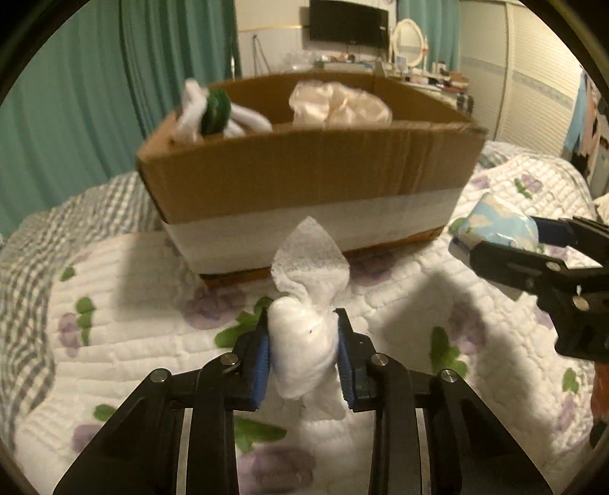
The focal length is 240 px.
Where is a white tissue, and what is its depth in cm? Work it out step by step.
Position in the image: (309, 269)
Endpoints: (268, 316), (337, 318)
Size in pixels = √((337 - 268)² + (318 - 316)²) = 69 px
Actual size ≈ 3.2 cm
Distance = focal length × actual size / size in pixels = 240 × 3.2 / 69 = 11.1 cm
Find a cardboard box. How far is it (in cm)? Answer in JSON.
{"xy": [229, 200], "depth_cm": 10.2}
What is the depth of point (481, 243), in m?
0.091
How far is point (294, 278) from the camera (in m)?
0.114
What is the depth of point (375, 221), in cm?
13.5
